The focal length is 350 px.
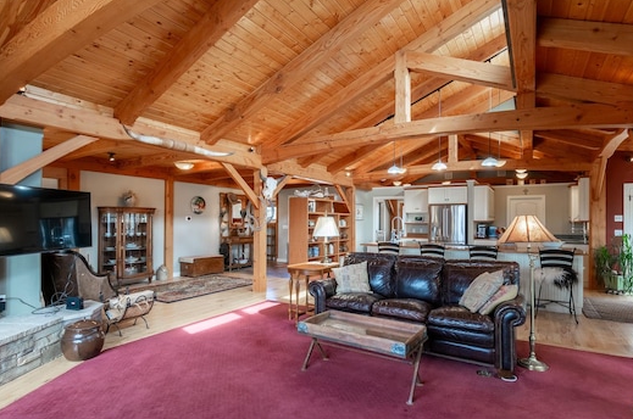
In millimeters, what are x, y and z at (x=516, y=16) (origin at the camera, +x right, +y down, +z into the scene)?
(1474, -1422, 2682)

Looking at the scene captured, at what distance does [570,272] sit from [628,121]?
7.02ft

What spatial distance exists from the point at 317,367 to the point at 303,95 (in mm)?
3955

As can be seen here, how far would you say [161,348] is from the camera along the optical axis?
12.0 ft

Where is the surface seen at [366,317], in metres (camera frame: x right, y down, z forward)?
(0.49, 1.07, 3.46)

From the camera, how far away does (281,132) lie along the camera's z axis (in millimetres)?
6308

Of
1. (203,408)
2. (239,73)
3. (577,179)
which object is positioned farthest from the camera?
(577,179)

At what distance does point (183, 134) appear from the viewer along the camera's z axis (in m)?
5.28

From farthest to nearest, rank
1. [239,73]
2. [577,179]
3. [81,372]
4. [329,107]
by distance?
1. [577,179]
2. [329,107]
3. [239,73]
4. [81,372]

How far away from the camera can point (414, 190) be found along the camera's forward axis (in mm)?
9664

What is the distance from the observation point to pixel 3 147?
11.7 feet

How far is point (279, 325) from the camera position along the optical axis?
4.48m

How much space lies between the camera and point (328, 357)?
11.3ft

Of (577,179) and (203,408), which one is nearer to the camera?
(203,408)

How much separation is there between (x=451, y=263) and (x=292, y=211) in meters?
5.27

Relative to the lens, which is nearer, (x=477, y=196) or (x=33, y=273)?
(x=33, y=273)

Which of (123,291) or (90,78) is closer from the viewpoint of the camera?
(90,78)

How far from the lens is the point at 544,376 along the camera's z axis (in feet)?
10.1

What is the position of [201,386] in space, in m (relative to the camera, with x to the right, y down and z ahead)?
(-0.95, 1.47, 2.84)

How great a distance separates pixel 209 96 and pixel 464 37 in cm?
360

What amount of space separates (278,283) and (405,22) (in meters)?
5.28

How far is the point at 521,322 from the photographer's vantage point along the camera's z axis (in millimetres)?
3047

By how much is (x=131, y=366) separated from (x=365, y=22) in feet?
14.2
